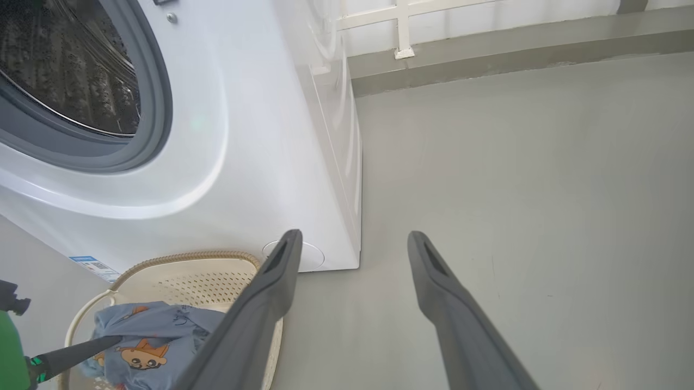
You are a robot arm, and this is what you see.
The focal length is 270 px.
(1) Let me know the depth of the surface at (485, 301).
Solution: 39.5 cm
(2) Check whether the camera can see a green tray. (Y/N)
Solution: N
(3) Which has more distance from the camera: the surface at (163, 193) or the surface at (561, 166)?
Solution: The surface at (561, 166)
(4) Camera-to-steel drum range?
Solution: 43.8 cm
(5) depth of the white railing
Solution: 80.3 cm
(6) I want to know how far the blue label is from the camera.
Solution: 50.6 cm
